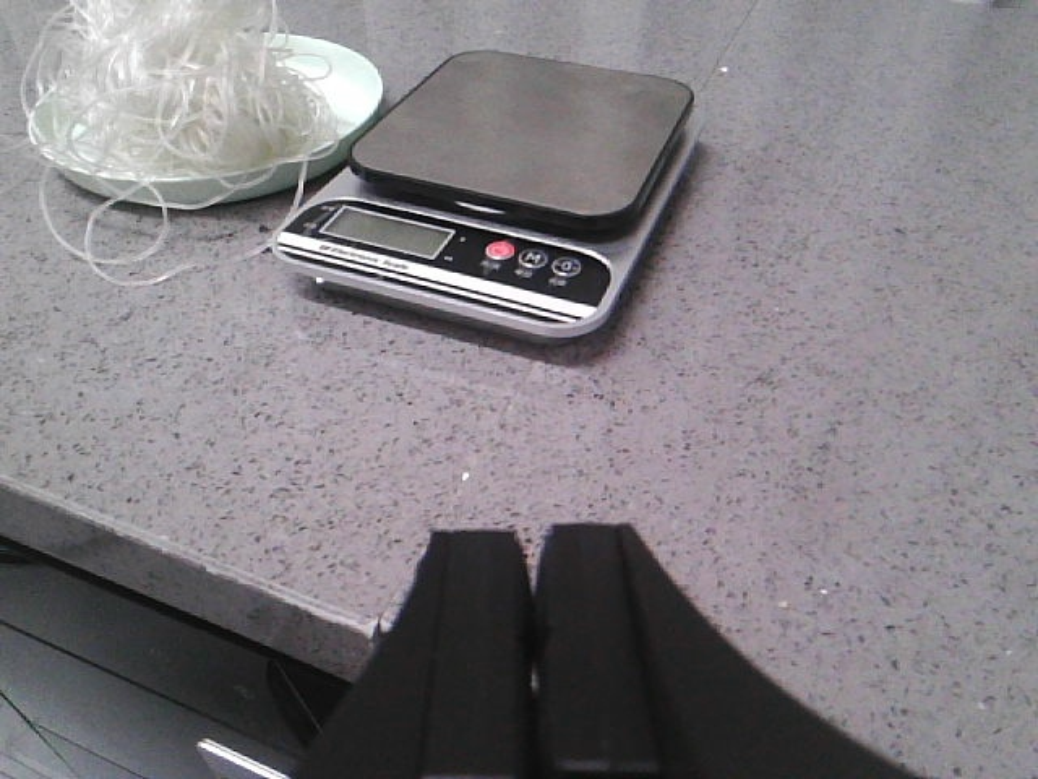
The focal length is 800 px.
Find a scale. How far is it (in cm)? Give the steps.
Location: (498, 203)
Opposite edges: (354, 147), (656, 223)
Span in the image = sqrt((656 - 354)^2 + (223 - 147)^2) = 311 px
Physical span ≈ 14.3 cm
Distance from the camera = focal length * physical span / span in the image = 800 * 14.3 / 311 = 36.8 cm
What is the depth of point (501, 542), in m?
0.10
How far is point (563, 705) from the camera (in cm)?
7.6
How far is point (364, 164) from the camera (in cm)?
36.1
